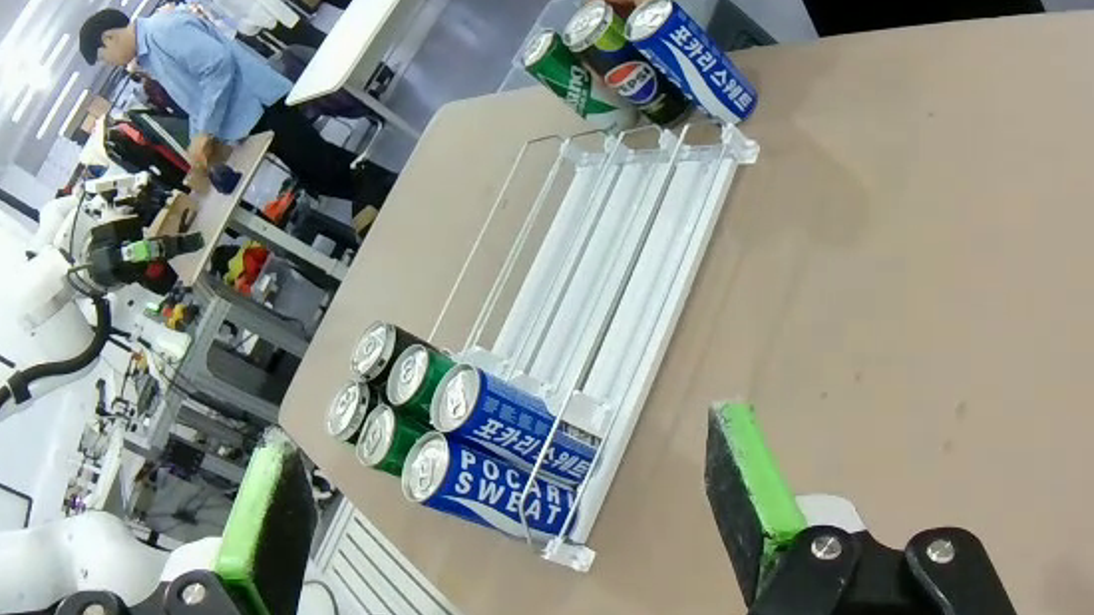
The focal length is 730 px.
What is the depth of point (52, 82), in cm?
365.9
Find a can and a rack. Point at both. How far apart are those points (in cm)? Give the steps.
Can: at (665, 30), depth ≈ 57.9 cm
Rack: at (589, 289), depth ≈ 66.5 cm
Offset across the image ≈ 22.6 cm
Depth offset = 66.5 − 57.9 = 8.6 cm
Total distance = √(offset across the image² + depth offset²) = √(22.6² + 8.6²) = 24.2 cm
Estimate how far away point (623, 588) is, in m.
0.479
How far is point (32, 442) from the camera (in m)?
2.237
